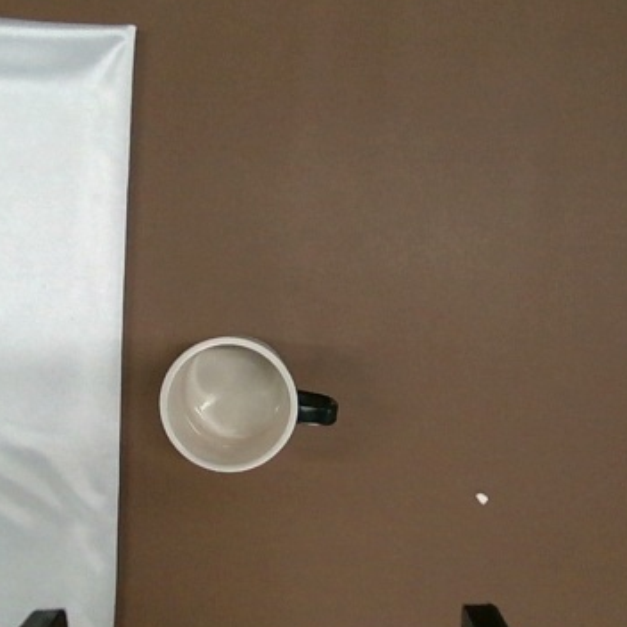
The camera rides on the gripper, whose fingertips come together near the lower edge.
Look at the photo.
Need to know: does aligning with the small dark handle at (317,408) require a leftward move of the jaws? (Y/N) N
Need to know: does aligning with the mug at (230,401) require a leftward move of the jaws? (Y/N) Y
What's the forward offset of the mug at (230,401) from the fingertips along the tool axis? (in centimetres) 39.9 cm
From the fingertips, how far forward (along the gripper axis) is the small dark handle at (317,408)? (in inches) 13.1 in
